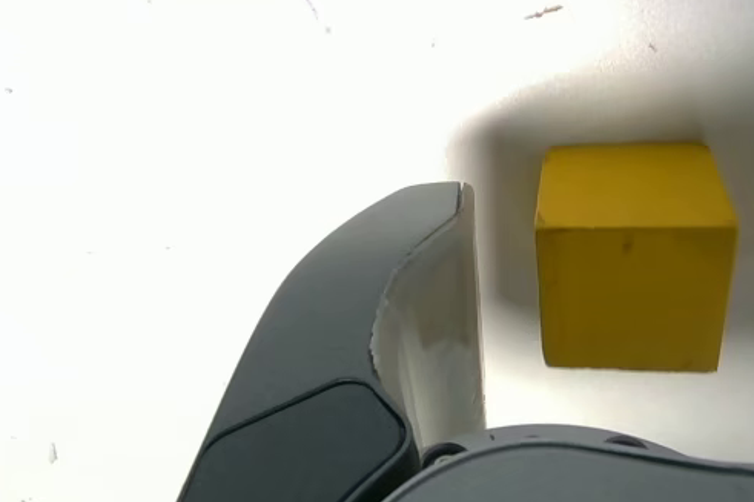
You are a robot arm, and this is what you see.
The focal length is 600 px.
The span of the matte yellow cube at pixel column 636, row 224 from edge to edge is 0.04m.
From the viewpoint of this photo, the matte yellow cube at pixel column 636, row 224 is 0.12m away.
